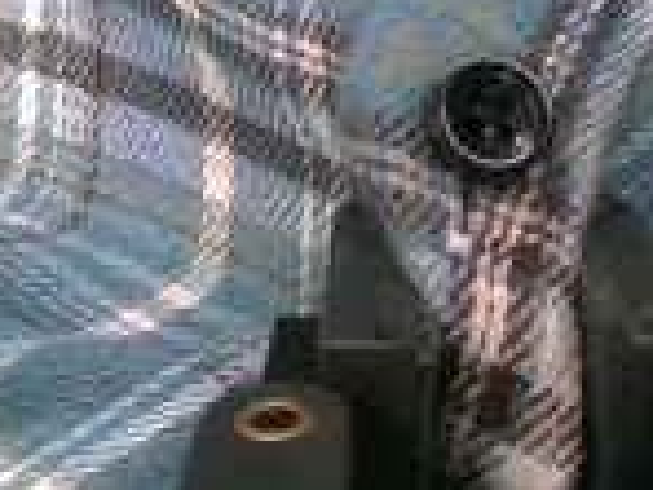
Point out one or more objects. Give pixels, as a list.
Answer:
- plaid shirt [121,108]

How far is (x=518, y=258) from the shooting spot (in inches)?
3.25

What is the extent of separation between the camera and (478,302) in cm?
8.2

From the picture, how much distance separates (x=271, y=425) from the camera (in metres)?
0.071

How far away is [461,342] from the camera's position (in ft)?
0.267

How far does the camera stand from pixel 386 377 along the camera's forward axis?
0.074 m
